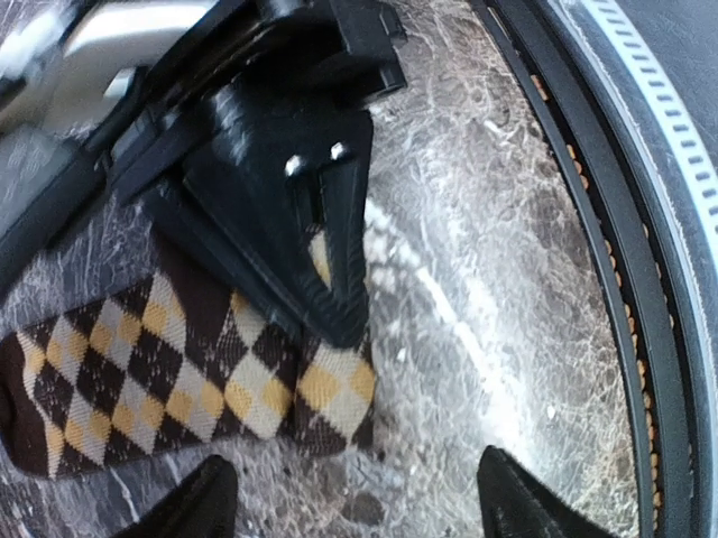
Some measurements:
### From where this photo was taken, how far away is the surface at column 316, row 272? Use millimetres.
112 mm

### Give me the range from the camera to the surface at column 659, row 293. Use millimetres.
149 mm

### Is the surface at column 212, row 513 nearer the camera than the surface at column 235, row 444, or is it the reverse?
The surface at column 212, row 513

